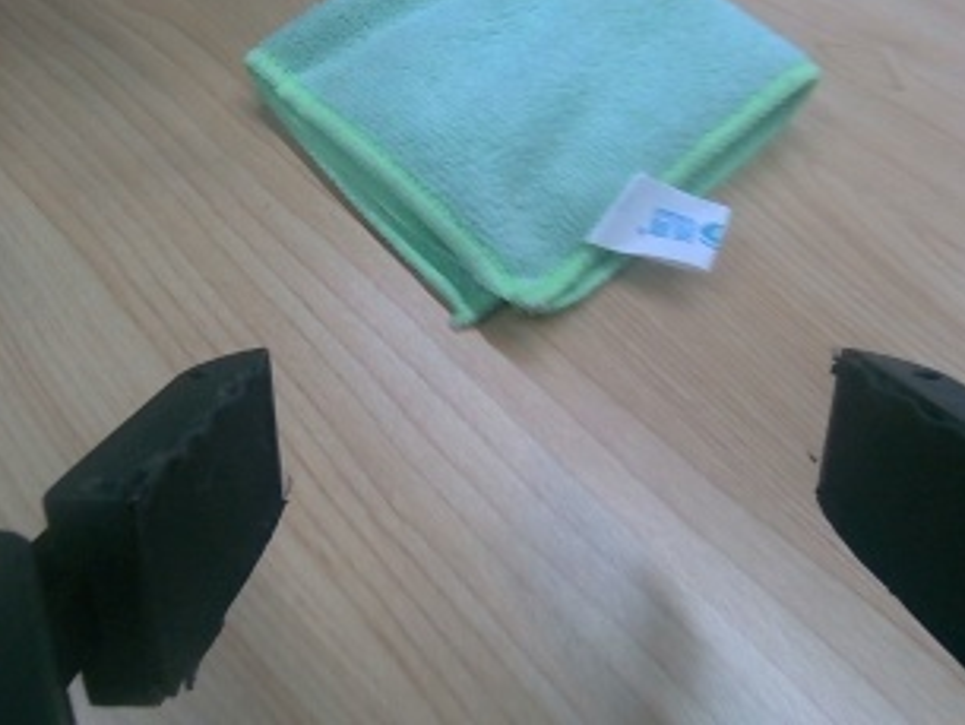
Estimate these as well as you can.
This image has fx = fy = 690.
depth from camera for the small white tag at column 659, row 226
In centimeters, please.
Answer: ~18.1 cm
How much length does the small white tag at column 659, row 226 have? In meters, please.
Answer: ~0.029 m
